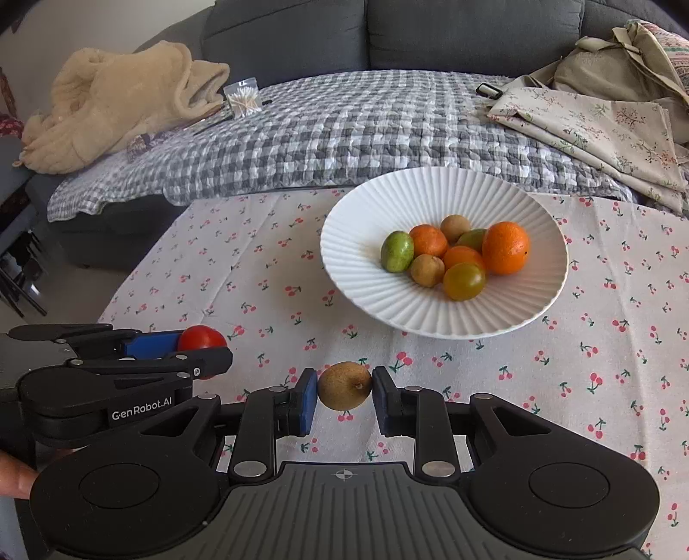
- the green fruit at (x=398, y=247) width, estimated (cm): 2.7
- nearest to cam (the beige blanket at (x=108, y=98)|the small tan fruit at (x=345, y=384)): small tan fruit
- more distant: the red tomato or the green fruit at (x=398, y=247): green fruit
